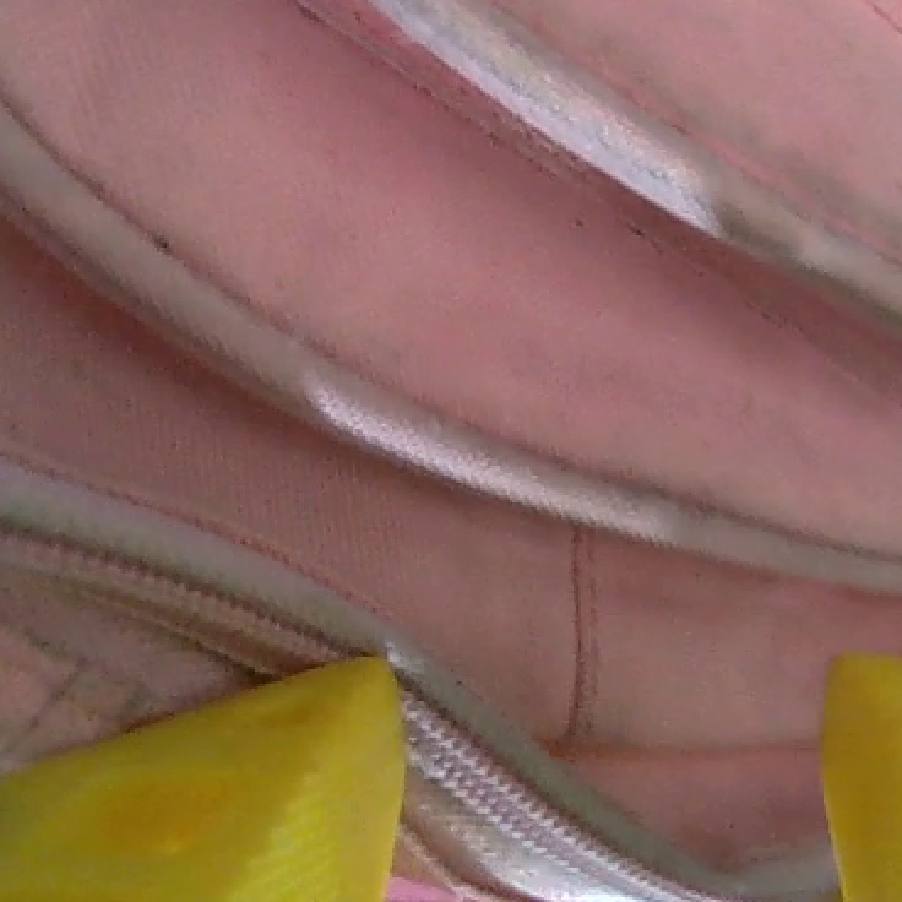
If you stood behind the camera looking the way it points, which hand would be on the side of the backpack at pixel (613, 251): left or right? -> right
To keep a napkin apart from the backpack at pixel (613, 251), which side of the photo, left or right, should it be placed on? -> left
